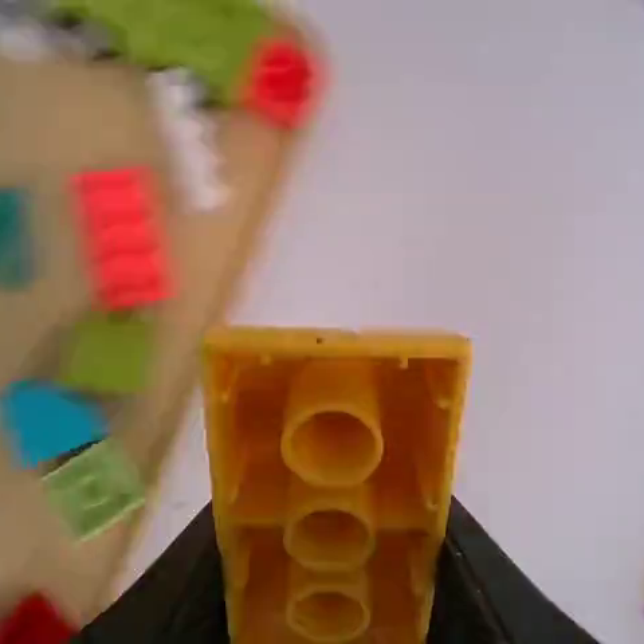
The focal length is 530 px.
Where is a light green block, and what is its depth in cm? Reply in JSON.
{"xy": [94, 489], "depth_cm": 21.6}
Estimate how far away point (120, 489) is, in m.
0.22
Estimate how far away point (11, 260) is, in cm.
22.9
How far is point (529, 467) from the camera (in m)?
0.31
